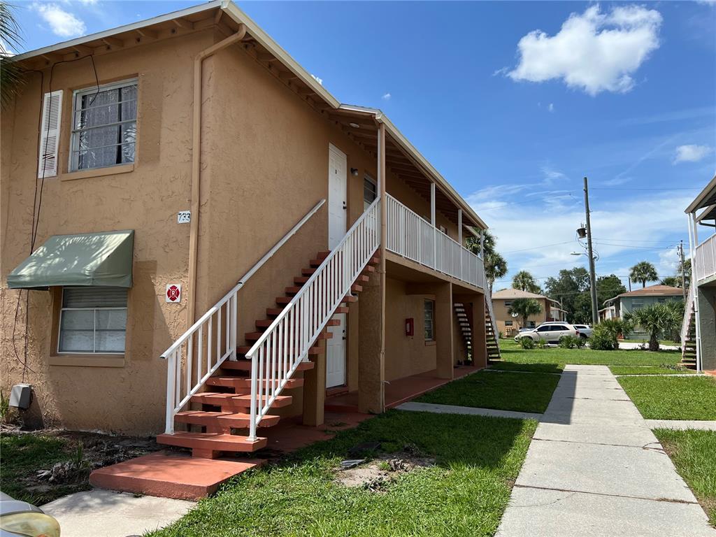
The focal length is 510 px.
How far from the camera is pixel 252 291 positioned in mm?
7512

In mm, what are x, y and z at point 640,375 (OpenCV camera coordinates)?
(8185, 3086, 14758)

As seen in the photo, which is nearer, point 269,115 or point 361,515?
point 361,515

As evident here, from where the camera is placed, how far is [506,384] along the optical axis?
488 inches

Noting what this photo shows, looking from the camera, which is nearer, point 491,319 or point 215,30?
point 215,30

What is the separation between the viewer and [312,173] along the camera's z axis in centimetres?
945

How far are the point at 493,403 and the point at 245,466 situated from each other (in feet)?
19.0

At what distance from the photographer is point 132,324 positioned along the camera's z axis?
6.96 metres

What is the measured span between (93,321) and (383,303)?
14.7 feet

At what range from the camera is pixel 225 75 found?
7.10 meters

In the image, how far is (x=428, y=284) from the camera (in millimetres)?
13086

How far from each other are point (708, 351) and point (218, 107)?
646 inches

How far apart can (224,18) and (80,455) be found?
5589mm

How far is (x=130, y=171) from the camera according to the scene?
7.28 meters

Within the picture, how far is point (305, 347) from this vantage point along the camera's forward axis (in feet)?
21.5

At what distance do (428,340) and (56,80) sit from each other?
39.7 ft

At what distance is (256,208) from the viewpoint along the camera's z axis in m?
7.72

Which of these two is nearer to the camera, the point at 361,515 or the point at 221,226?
the point at 361,515

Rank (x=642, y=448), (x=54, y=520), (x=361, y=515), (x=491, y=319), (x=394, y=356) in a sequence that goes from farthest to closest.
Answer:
(x=491, y=319), (x=394, y=356), (x=642, y=448), (x=361, y=515), (x=54, y=520)

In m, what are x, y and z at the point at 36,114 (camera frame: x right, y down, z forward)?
(-5.16, -2.47, 8.16)

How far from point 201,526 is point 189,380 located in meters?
2.60

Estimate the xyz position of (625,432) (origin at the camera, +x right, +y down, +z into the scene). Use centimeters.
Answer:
(383, 235, 731)

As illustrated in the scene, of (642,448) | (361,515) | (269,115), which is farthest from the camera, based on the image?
(269,115)
